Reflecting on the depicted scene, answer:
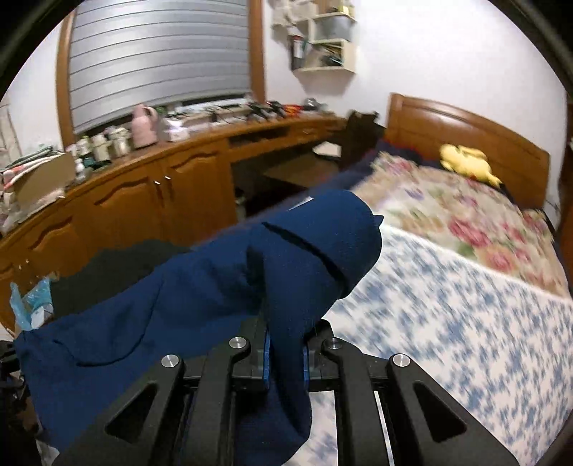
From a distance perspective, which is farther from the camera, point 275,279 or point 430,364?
point 430,364

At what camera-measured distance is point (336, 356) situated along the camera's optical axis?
0.067 meters

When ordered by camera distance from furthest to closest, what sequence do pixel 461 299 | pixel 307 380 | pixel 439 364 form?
pixel 461 299
pixel 439 364
pixel 307 380

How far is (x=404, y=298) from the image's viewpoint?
41.9cm

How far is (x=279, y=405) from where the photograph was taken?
0.078 meters

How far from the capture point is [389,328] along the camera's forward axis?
1.143 feet

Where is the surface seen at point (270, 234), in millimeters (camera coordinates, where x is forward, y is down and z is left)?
(100, -1, 5)

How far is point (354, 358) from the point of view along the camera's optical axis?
0.210 feet

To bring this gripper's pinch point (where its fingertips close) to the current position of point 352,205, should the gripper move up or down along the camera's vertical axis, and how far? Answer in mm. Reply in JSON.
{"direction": "up", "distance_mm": 51}

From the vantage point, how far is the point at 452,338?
30.9cm

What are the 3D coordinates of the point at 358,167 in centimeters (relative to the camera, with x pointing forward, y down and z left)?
(114.8, -37.6, -41.8)

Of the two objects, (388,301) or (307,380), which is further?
(388,301)

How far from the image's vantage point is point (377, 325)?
357 millimetres

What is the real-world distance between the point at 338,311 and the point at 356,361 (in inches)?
13.63

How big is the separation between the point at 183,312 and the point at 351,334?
300mm

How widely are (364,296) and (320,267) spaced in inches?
15.10

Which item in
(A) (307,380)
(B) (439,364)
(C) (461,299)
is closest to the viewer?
(A) (307,380)

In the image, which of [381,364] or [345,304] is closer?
[381,364]

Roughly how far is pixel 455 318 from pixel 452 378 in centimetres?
16.2

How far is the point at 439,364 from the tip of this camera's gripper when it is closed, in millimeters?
345

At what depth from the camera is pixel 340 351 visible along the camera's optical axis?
0.068 m

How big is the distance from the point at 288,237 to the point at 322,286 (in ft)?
0.082

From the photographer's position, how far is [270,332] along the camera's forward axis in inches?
3.23

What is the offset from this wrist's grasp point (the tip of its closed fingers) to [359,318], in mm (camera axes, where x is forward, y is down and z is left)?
(244, 111, -137)

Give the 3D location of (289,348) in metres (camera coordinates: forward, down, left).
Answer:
(0.077, 0.042, -0.003)

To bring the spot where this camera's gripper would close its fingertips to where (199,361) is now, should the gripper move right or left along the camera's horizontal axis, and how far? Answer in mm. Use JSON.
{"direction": "left", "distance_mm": 30}

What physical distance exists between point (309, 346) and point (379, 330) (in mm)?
337
